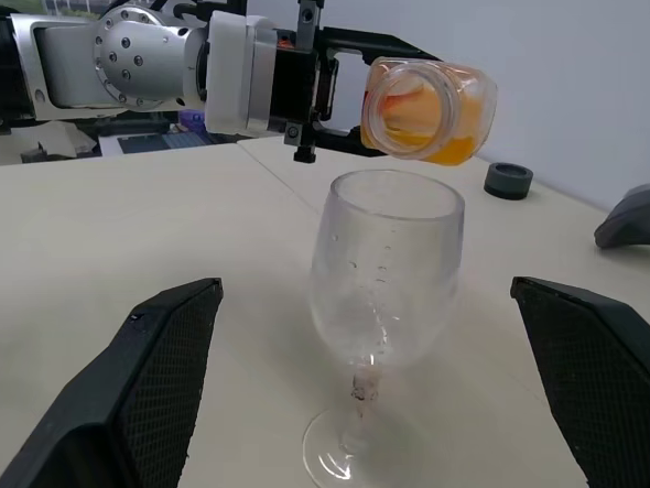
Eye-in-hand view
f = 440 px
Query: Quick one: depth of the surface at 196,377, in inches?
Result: 3
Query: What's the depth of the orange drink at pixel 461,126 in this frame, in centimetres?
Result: 21
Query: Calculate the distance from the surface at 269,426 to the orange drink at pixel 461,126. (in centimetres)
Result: 21
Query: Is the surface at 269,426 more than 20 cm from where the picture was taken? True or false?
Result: True.
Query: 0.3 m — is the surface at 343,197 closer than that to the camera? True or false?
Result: True.
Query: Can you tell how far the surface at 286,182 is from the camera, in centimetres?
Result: 62
